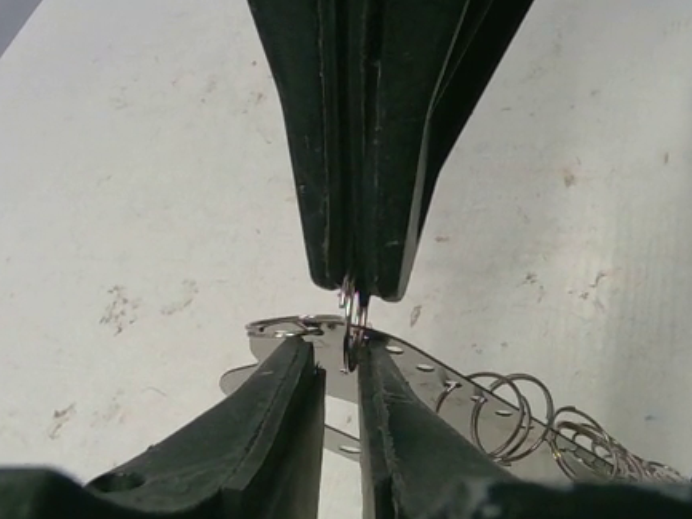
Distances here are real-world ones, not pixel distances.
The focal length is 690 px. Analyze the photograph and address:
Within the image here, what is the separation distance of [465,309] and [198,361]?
0.143 m

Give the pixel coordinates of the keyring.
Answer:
(425, 364)

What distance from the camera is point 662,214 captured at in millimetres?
293

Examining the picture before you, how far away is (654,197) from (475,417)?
0.179 meters

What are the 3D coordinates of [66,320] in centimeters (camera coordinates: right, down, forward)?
(-17.2, 3.8, 42.8)

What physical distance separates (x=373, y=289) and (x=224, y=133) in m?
0.358

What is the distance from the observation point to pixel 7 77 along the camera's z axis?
2.221 ft

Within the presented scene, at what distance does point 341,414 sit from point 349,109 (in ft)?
0.720

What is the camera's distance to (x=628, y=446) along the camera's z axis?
246 millimetres

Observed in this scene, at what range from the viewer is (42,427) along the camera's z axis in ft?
1.261

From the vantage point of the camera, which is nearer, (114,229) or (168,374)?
(168,374)

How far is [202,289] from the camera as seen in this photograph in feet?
1.279

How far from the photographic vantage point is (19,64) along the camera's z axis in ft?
2.233

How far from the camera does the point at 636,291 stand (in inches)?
10.94

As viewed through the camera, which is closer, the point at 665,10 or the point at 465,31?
the point at 465,31

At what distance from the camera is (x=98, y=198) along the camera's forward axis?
48.9 centimetres

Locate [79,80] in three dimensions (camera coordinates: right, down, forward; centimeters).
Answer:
(-23.1, -15.5, 60.6)

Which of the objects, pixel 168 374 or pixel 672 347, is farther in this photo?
pixel 168 374
